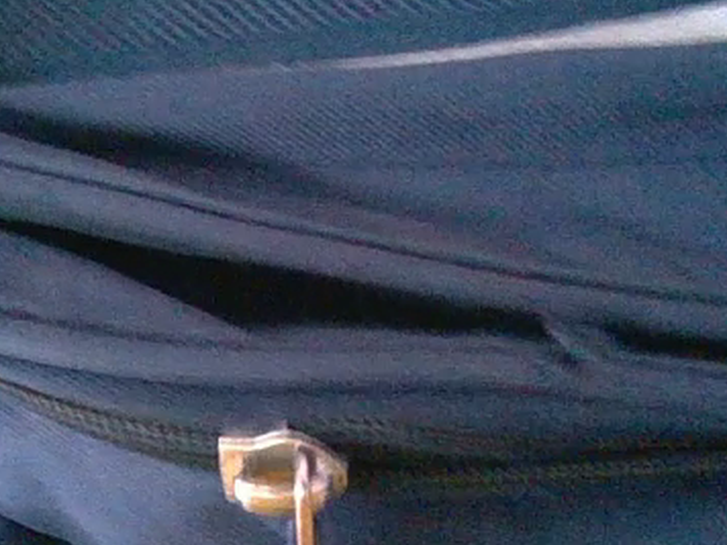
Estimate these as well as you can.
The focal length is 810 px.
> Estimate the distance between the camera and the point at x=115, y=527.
Roughly 12.4 centimeters
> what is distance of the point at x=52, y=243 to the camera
Roughly 12.0 centimeters
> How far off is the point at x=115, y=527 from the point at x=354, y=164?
Roughly 6.9 centimeters
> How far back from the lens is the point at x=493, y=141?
Roughly 12.5 centimeters
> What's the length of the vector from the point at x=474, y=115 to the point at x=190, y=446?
Roughly 6.5 centimeters
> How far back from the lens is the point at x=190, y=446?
Roughly 11.3 centimeters
